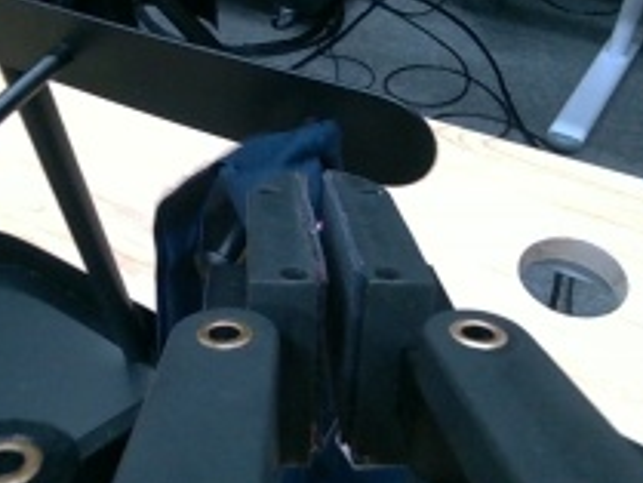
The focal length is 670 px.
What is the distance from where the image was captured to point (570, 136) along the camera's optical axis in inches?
52.30

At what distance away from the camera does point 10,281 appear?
1.098 ft

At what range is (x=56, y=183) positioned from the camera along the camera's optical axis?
21.4cm

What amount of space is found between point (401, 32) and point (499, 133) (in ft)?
1.407

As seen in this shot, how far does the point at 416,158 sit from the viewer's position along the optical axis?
0.131 metres

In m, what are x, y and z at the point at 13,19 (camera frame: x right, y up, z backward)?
(-0.075, 0.054, -0.153)

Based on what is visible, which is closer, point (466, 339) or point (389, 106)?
point (466, 339)

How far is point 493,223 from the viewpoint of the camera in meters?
0.360

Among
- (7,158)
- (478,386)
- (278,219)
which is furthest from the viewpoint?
(7,158)

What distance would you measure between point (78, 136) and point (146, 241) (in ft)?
0.366

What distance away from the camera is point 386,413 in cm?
8.5

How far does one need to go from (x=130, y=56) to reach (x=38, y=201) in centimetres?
26.7

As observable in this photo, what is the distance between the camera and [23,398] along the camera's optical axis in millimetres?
292

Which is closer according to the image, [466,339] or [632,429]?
[466,339]

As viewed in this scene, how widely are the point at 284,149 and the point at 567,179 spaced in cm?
30.0

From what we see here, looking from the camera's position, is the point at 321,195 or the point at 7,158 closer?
the point at 321,195

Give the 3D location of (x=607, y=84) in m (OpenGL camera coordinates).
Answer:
(0.591, 0.328, -1.434)

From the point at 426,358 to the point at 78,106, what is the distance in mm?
422

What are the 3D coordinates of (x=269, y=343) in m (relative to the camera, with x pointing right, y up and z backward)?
(-0.006, -0.011, -0.072)

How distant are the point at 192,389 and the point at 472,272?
28.8 cm

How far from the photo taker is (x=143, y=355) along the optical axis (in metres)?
0.299

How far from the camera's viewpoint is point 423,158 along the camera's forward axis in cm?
13.0

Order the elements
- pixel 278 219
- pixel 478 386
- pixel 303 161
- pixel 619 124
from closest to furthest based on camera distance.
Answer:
pixel 478 386 < pixel 278 219 < pixel 303 161 < pixel 619 124
